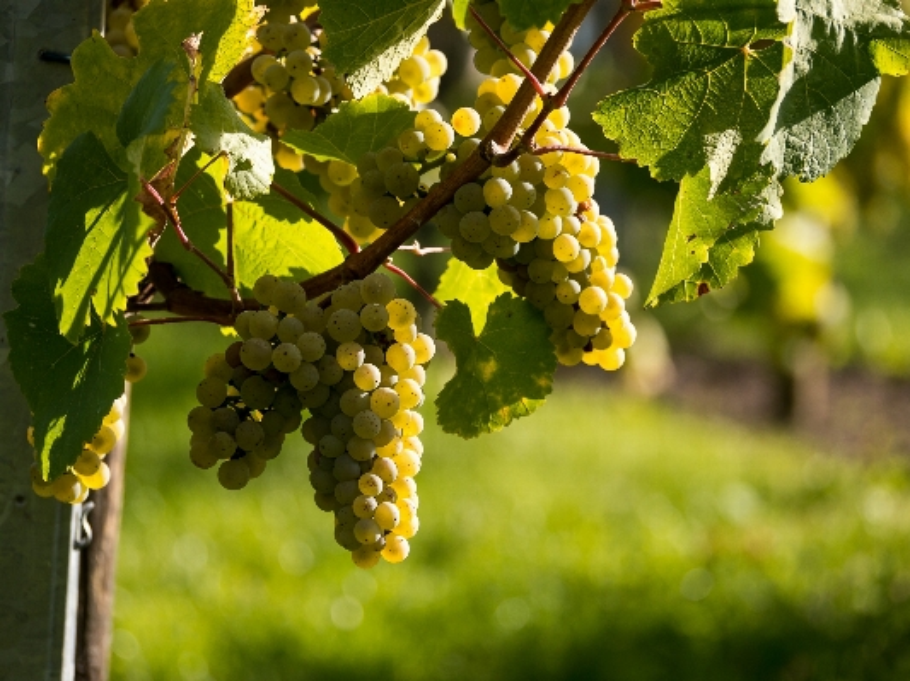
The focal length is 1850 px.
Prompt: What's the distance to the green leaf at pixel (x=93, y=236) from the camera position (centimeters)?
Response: 79.4

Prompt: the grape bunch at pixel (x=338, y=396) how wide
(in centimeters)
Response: 12.0

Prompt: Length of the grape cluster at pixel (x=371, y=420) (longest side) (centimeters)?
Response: 13.5

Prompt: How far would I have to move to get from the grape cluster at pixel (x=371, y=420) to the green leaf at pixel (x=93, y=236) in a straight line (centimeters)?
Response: 15.0

